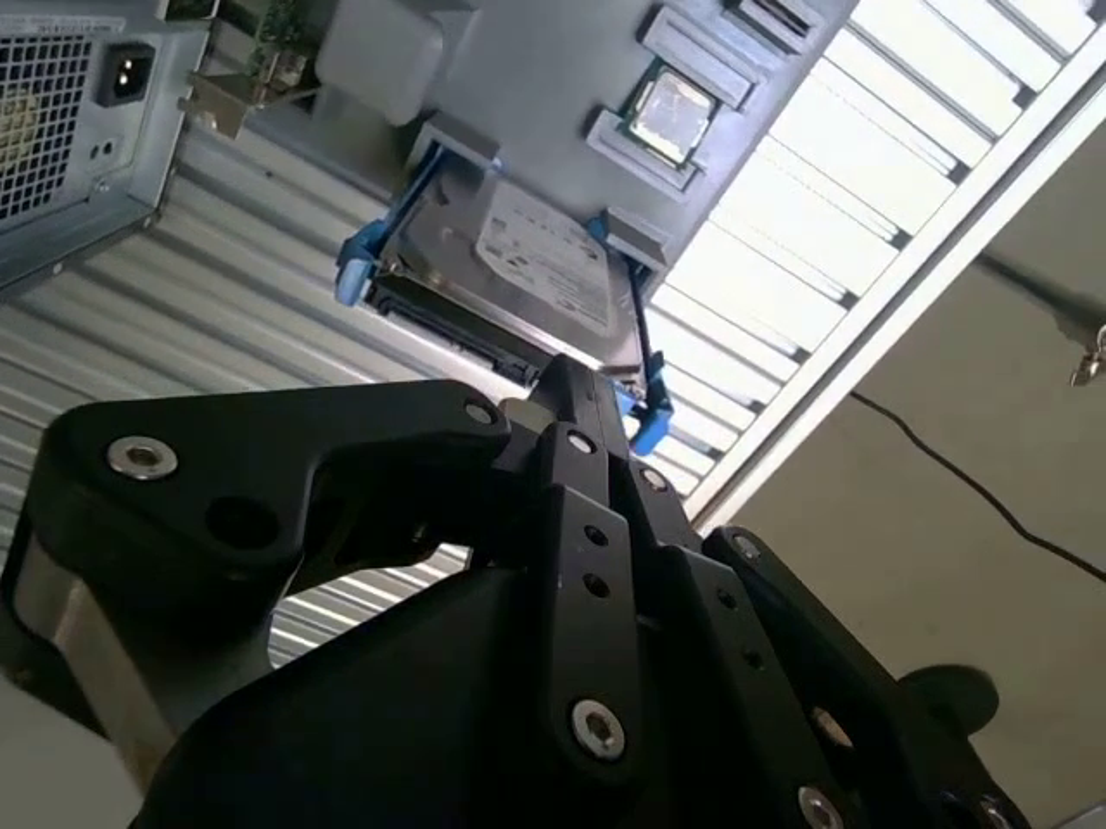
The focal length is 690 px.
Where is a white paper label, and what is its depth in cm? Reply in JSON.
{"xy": [531, 242], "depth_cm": 27.7}
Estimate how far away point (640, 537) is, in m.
0.11
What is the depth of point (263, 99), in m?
0.22
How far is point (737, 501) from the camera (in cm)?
44.2
